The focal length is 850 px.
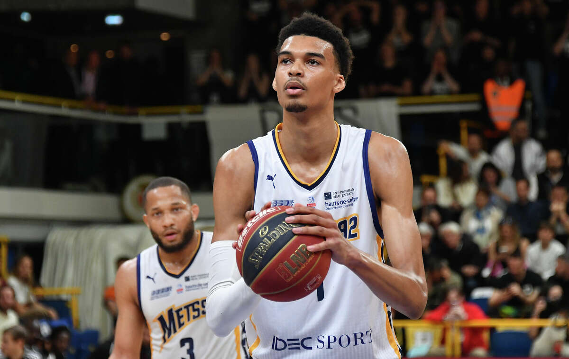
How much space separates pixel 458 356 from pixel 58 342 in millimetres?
4983

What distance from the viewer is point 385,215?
3734 millimetres

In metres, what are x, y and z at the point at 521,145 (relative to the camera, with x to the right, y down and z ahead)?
(3.52, -0.50, 12.60)

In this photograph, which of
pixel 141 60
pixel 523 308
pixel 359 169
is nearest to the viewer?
pixel 359 169

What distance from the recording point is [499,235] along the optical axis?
11.3 meters

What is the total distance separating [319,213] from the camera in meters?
3.24

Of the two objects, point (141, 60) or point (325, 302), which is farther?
point (141, 60)

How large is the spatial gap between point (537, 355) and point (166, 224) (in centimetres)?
525

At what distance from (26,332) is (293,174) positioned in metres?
7.74

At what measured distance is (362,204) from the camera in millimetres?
3854

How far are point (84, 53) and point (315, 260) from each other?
1761 centimetres

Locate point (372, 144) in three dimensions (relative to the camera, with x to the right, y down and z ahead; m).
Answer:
(0.41, -0.16, 3.94)

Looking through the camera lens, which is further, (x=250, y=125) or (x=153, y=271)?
(x=250, y=125)

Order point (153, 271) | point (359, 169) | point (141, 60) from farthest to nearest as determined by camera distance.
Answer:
point (141, 60) → point (153, 271) → point (359, 169)

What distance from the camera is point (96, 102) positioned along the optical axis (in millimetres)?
16031

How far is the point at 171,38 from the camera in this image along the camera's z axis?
19.3 metres

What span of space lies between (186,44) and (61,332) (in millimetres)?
9734

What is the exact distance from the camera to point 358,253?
10.6 ft

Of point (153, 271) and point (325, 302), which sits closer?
point (325, 302)

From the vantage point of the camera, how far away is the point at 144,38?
64.1ft

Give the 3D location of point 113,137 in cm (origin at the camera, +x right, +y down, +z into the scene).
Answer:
(-316, -78, 1568)

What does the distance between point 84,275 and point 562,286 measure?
27.7 feet

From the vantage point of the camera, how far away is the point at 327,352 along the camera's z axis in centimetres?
377
